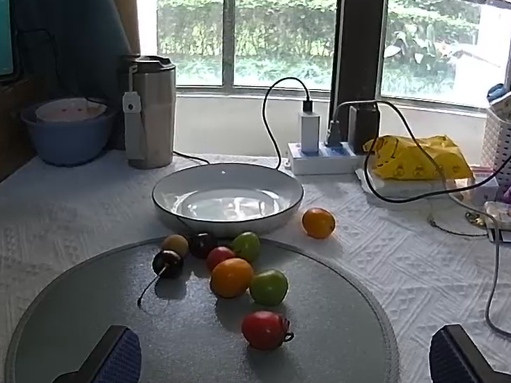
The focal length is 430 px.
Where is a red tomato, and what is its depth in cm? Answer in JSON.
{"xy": [265, 328], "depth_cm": 30.3}
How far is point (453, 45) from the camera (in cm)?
201.6
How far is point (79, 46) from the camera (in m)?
0.613
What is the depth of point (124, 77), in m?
0.569
